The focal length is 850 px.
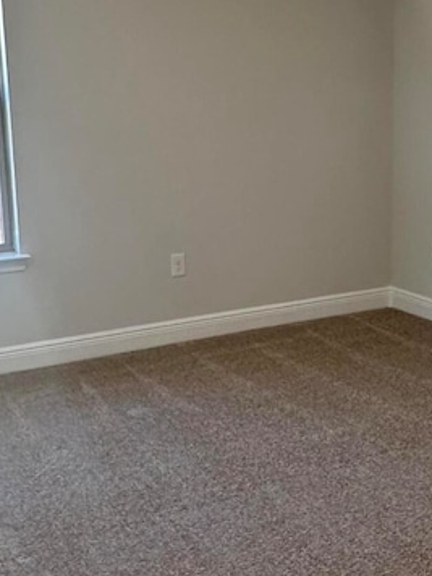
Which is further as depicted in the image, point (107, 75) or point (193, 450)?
point (107, 75)

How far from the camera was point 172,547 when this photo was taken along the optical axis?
2.62 m

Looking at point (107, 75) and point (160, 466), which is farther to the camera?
point (107, 75)

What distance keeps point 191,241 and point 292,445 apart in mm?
1583

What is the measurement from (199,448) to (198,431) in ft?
0.57

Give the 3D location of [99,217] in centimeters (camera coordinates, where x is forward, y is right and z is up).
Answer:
(431, -56, 35)

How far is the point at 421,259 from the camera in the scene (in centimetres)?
488

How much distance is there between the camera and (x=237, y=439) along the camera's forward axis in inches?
132

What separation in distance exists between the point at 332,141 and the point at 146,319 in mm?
1441

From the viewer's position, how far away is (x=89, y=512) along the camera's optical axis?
9.40 ft

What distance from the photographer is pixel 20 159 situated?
4.08 m

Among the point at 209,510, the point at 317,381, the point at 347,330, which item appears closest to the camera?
the point at 209,510

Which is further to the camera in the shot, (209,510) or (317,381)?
(317,381)

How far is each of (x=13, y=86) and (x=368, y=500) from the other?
2.46 metres

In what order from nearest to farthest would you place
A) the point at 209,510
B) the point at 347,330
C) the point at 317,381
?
1. the point at 209,510
2. the point at 317,381
3. the point at 347,330

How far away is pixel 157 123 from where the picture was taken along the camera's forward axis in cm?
433

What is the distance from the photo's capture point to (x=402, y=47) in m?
4.77

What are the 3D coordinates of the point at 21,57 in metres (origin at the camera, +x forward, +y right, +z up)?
(4.00, -0.87, 1.05)

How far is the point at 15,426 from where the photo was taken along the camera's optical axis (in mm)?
3608

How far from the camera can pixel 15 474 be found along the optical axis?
317 centimetres

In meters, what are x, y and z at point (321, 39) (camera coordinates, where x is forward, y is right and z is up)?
(4.62, 0.58, 1.36)

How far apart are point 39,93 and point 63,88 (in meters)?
0.12

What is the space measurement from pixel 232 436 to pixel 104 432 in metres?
0.51
